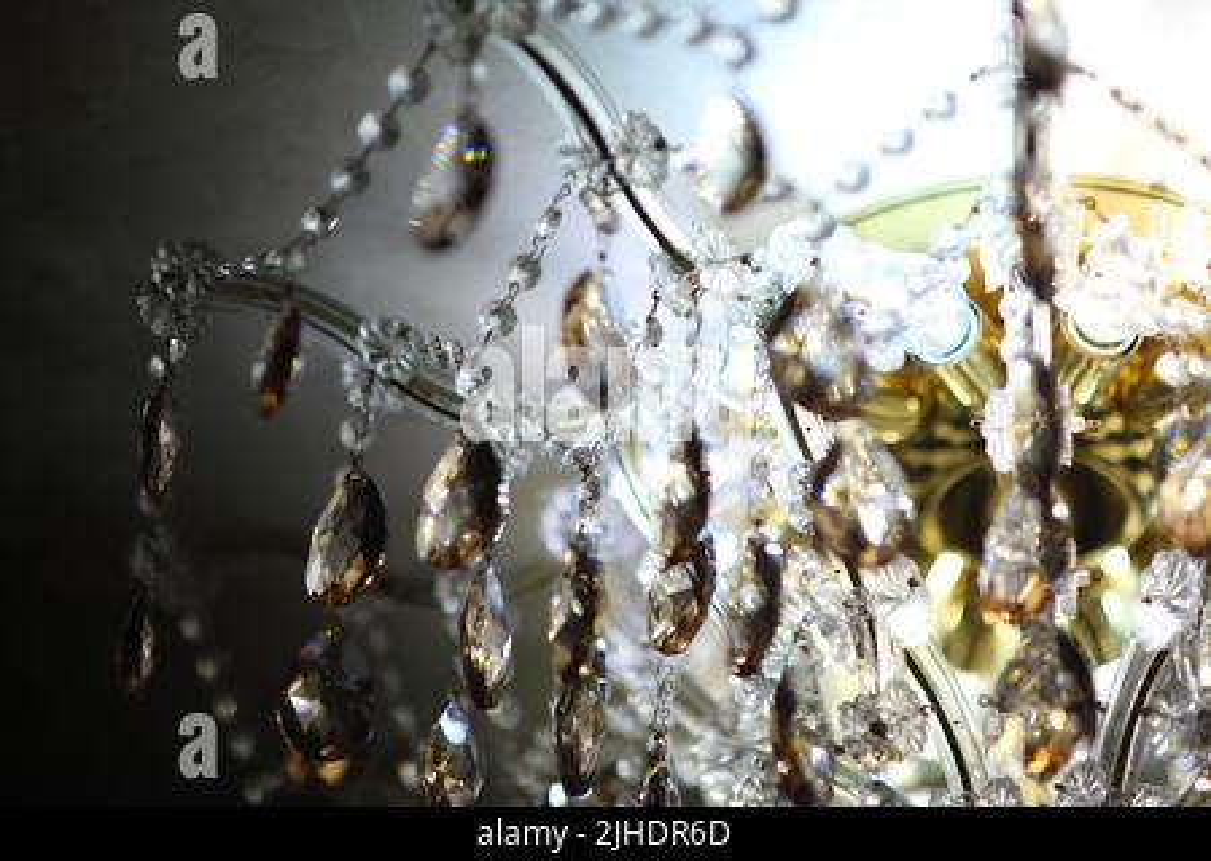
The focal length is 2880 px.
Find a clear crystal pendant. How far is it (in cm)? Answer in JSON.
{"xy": [1048, 698], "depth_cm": 87.5}
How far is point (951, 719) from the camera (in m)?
1.230
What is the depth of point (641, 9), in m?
1.052
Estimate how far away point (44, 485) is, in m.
1.274
